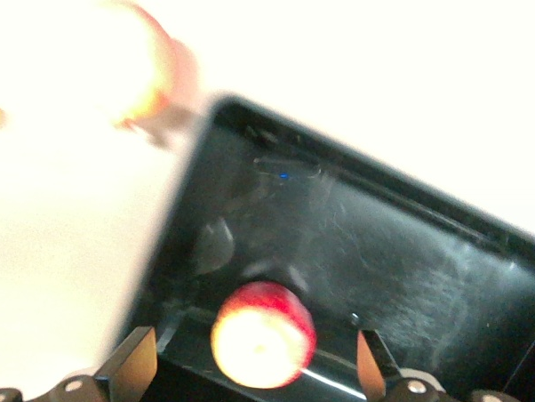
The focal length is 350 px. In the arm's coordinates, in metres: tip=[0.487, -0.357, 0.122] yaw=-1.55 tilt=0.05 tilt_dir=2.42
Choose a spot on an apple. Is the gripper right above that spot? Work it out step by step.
Apple: at (262, 334)
Going straight down, the gripper lands at: (271, 271)
Error right in the picture ≈ -0.002 m
Error up in the picture ≈ -0.023 m
Picture right, in the arm's axes = (cos(yaw), sin(yaw)) = (cos(-1.55), sin(-1.55)) = (0.021, -1.000)
Picture up, in the arm's axes = (-sin(yaw), cos(yaw)) = (1.000, 0.021)
Move = error right · picture right + error up · picture up = -0.002 · (0.021, -1.000) + (-0.023) · (1.000, 0.021) = (-0.023, 0.002) m
New position = tip + move = (0.487, -0.357) + (-0.023, 0.002) = (0.464, -0.355) m
Length of the move = √((-0.023)² + 0.002²) = 0.023 m
Lined up (within 0.02 m)? 0.023 ≥ 0.02, so no
